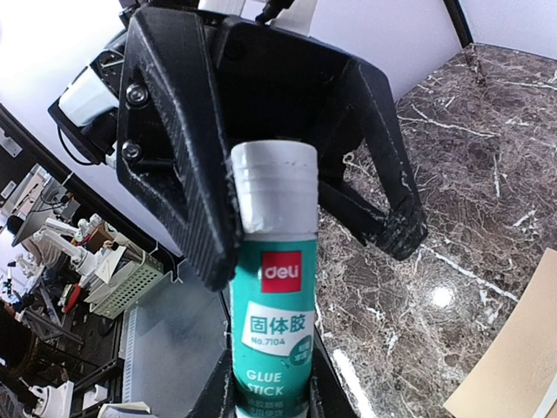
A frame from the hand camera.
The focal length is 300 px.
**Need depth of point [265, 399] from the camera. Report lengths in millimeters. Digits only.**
66

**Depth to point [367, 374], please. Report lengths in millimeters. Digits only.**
308

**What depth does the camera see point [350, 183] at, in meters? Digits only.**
0.549

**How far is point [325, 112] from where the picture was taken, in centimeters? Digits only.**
12.5

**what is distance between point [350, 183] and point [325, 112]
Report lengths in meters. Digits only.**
0.443

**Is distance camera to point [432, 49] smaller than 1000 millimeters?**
Yes.

